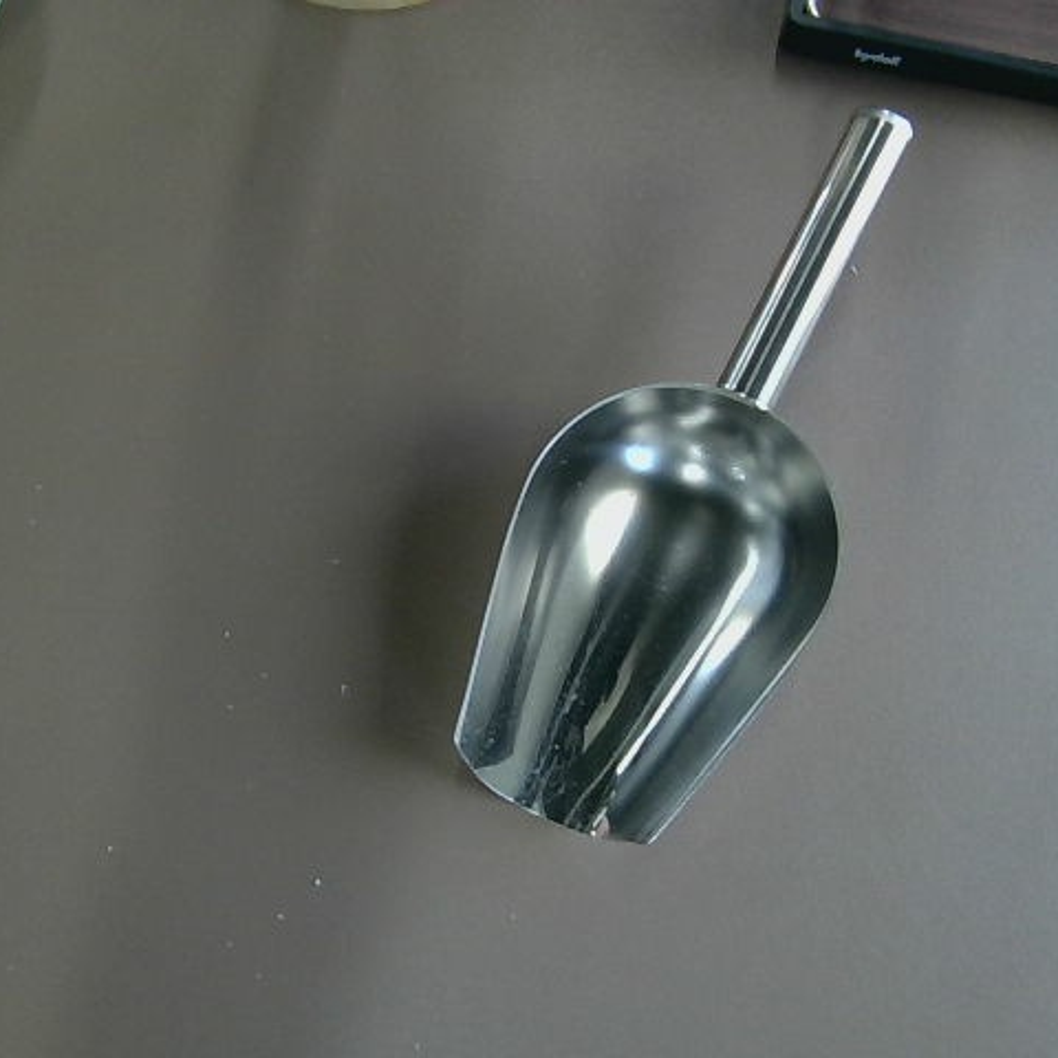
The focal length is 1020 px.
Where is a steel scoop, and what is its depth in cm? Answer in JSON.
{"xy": [666, 563], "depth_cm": 32.1}
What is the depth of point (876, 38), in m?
0.345
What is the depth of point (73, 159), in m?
0.360
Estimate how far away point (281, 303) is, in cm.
35.4
